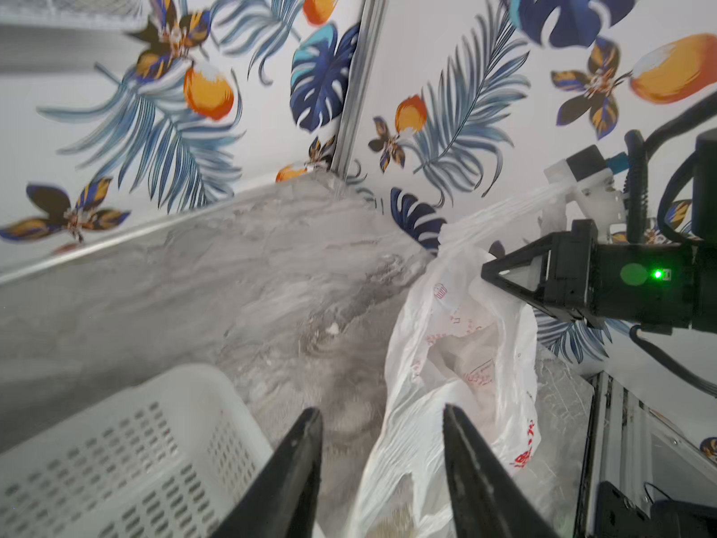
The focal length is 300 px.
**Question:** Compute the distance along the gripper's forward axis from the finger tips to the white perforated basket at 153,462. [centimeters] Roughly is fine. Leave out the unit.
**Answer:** 12

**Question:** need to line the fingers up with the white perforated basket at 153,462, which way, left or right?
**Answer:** left

